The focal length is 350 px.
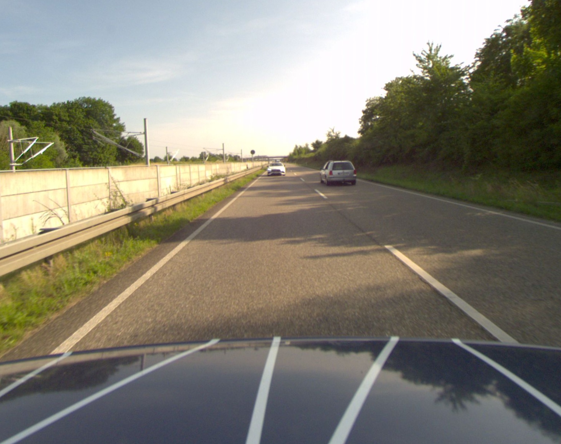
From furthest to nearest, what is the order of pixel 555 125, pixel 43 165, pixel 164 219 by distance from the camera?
pixel 43 165 > pixel 555 125 > pixel 164 219

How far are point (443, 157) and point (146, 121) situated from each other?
24900mm

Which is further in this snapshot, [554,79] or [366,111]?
[366,111]

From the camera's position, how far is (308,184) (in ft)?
73.9

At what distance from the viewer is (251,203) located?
13.9 m

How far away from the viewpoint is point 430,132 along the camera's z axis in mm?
23996

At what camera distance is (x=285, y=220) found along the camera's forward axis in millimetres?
9791

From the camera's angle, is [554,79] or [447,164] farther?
[447,164]

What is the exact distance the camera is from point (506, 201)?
1045cm

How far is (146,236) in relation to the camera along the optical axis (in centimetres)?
745

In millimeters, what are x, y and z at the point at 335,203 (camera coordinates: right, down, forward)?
(2046, -743, 12942)

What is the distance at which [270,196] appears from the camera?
16072mm

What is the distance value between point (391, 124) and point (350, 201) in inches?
964

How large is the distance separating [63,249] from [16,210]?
44.7 ft

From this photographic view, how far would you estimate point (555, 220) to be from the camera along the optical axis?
785 cm

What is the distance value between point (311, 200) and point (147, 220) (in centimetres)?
739

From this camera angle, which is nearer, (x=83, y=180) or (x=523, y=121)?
(x=523, y=121)

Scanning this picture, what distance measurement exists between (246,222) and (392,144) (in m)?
25.1

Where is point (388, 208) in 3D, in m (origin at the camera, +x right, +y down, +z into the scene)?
(3.45, -0.46, 11.22)

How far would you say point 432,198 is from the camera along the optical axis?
43.6 ft

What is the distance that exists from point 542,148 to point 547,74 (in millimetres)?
2835

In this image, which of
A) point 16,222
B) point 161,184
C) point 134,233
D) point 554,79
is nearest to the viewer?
point 134,233

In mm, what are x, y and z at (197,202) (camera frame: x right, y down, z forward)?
(-3093, -760, 13134)
